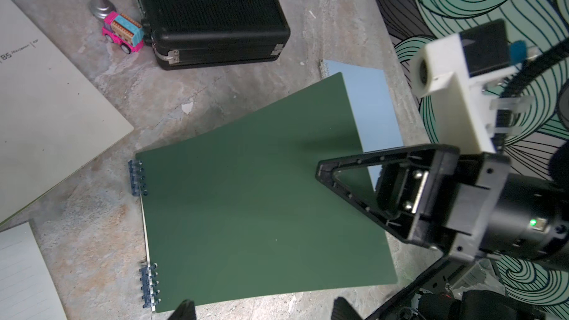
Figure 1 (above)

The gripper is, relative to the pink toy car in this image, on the right.
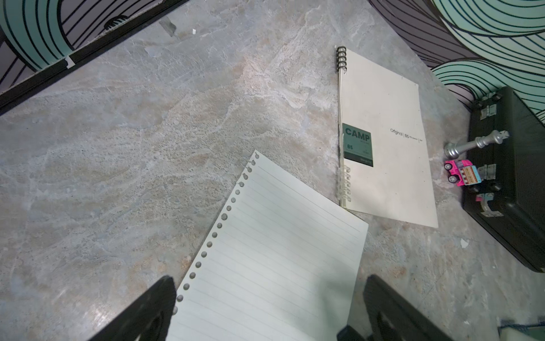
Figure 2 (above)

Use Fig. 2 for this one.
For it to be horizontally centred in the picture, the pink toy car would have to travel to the left.
